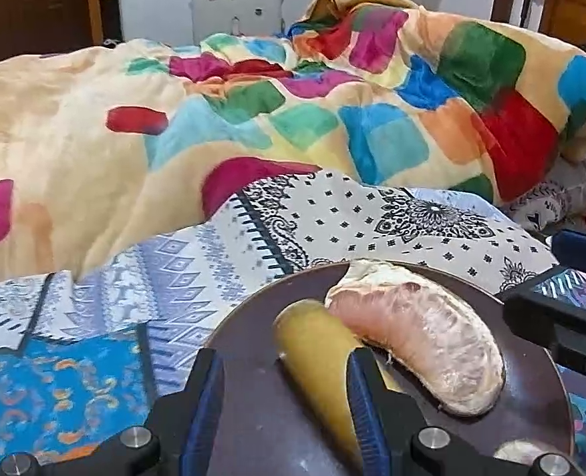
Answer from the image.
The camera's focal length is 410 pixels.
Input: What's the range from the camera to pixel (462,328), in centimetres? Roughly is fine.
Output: Approximately 20 cm.
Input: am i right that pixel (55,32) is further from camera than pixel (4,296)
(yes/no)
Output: yes
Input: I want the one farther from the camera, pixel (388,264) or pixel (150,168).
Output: Pixel (150,168) is the more distant one.
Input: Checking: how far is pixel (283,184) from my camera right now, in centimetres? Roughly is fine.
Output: Pixel (283,184) sits about 38 cm away.
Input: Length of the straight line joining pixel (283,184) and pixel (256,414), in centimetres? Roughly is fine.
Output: About 24 cm, straight-line.
